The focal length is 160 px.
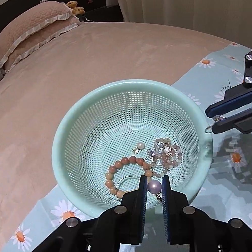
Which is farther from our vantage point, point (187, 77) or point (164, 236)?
point (187, 77)

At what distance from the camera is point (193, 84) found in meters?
0.326

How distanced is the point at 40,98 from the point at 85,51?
272 mm

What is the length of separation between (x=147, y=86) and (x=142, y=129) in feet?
0.258

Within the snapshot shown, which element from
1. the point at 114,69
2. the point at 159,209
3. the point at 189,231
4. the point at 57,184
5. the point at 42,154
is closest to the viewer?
the point at 189,231

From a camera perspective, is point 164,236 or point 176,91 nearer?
point 164,236

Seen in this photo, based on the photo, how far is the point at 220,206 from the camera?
175 millimetres

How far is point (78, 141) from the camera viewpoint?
0.803 ft

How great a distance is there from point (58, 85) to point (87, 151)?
0.287 m

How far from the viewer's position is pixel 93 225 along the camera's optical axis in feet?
0.222

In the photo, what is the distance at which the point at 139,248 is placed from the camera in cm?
16.4

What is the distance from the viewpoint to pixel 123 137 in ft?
0.911

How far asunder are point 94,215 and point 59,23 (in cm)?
126.8

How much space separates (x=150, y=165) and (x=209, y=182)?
9.6 cm

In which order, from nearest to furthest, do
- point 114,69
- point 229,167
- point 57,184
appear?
point 229,167
point 57,184
point 114,69

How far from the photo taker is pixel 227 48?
45.6 centimetres

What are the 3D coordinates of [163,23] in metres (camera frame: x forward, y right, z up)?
(1.149, 0.283, 0.922)

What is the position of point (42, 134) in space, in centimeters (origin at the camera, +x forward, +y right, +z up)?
(32.7, -19.6, -1.5)

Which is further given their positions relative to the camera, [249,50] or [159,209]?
[249,50]

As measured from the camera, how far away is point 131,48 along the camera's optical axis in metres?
0.503

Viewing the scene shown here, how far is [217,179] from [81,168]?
0.698 feet

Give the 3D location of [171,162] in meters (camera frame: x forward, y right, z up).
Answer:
(0.231, 0.070, -0.057)

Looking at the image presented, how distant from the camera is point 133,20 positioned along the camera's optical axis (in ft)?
4.305
